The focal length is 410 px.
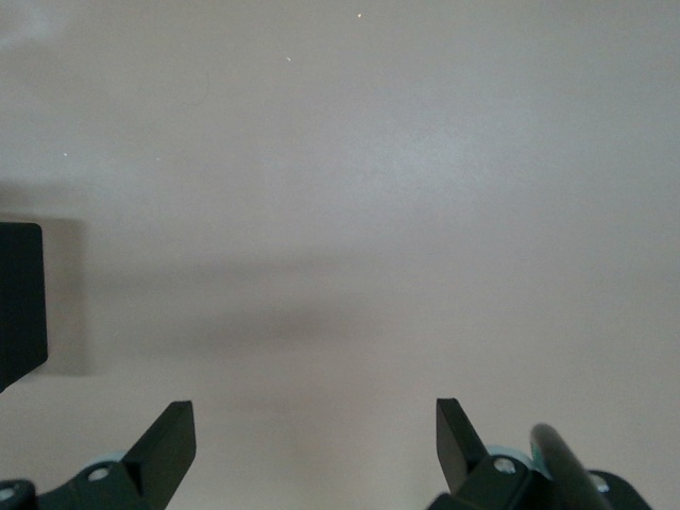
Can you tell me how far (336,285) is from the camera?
0.624 m

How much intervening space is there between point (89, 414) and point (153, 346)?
16.5cm

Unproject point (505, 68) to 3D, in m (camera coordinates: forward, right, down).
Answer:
(0.573, 0.228, -0.264)

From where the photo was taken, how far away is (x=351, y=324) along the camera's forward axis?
24.86 inches

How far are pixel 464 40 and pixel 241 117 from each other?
33.3 cm

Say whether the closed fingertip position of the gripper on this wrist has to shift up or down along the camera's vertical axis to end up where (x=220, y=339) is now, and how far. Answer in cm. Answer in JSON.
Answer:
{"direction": "down", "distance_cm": 7.0}

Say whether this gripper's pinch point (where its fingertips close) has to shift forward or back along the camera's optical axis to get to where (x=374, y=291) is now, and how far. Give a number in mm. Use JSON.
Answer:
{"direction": "forward", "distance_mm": 460}

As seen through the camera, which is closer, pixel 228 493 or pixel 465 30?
pixel 465 30

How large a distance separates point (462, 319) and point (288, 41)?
1.568 feet

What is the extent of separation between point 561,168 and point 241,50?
488 mm

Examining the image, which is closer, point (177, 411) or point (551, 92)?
point (177, 411)

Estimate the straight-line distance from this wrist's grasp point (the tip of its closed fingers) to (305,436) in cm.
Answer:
54.9

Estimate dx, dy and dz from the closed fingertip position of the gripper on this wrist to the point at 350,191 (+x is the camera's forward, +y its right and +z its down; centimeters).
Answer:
(44.0, 2.2, -15.5)

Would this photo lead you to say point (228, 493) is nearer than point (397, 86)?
No

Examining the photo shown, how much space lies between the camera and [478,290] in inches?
24.31

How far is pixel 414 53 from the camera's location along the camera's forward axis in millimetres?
574

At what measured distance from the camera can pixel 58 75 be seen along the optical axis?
1.956ft

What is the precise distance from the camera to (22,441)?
0.679 m

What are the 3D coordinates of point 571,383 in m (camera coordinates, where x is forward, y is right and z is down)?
(0.632, 0.354, 0.196)

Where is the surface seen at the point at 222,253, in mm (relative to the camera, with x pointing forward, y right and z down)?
(624, -182, -5)

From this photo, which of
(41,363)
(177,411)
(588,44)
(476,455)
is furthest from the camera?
(41,363)

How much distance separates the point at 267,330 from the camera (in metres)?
0.638

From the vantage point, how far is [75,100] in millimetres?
600

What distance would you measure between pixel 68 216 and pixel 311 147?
38.9 cm

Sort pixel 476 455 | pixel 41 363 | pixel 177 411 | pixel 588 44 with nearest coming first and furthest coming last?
1. pixel 476 455
2. pixel 177 411
3. pixel 588 44
4. pixel 41 363

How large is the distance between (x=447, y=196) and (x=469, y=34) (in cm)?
22.4

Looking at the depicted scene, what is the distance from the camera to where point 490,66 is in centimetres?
57.3
